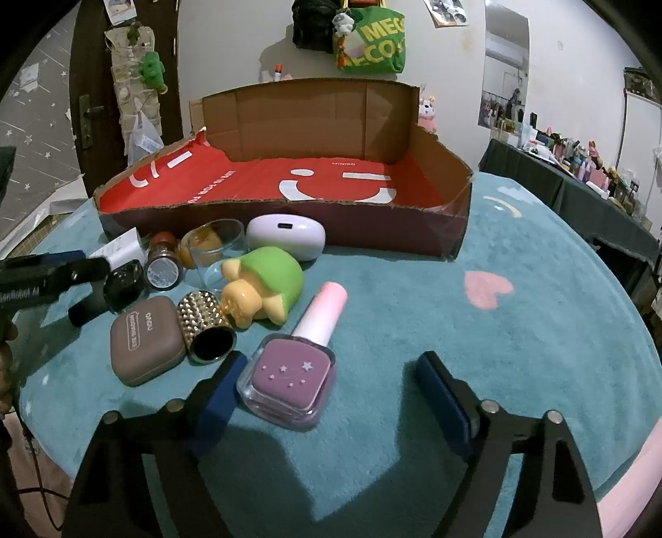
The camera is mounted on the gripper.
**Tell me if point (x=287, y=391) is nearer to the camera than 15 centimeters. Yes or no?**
Yes

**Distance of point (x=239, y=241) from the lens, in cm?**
14.6

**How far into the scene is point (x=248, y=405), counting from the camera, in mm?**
92

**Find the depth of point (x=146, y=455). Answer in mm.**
72

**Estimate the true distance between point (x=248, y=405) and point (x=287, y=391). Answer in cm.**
2.0

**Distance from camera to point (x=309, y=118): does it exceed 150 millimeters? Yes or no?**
Yes

